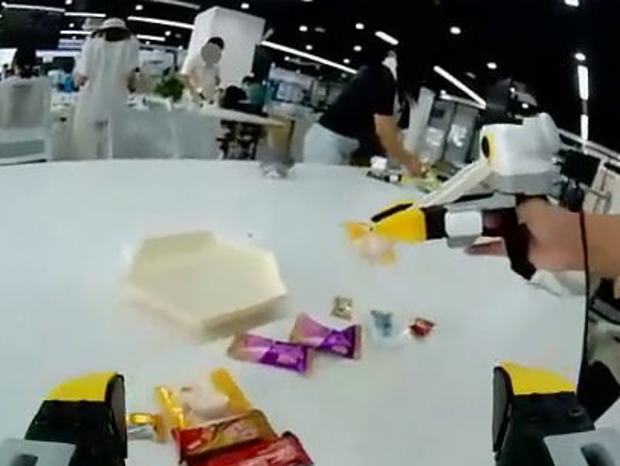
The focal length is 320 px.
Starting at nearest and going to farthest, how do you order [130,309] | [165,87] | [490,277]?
1. [130,309]
2. [490,277]
3. [165,87]

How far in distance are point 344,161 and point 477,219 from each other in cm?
145.7

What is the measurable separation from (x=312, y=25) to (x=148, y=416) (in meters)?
6.368

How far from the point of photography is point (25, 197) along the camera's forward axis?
494 millimetres

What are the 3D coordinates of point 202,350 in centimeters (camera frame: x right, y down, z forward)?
(-11.3, 12.5, 31.3)

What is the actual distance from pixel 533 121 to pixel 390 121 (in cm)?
142.0

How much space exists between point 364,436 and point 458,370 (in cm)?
17.4

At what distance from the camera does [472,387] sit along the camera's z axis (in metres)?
0.330

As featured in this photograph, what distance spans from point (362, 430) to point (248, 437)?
0.109m

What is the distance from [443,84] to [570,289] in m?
5.959

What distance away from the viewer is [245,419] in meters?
0.236

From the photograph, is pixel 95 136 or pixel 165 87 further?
pixel 165 87

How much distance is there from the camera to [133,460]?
6.92 inches

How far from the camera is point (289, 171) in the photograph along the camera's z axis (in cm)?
113.1

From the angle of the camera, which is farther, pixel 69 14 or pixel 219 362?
pixel 69 14

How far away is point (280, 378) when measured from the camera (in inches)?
12.01

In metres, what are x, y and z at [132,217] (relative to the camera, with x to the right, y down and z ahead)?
(-0.336, -0.027, 0.546)

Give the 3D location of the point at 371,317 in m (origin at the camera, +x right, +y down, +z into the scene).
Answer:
(0.086, 0.116, 0.433)

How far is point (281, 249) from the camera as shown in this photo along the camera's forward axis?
57.5cm

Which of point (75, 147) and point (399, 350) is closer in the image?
point (399, 350)

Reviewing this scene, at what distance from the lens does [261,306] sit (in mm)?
373

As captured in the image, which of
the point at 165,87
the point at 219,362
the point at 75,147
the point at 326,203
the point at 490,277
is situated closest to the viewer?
the point at 219,362

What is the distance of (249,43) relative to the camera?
502.4cm
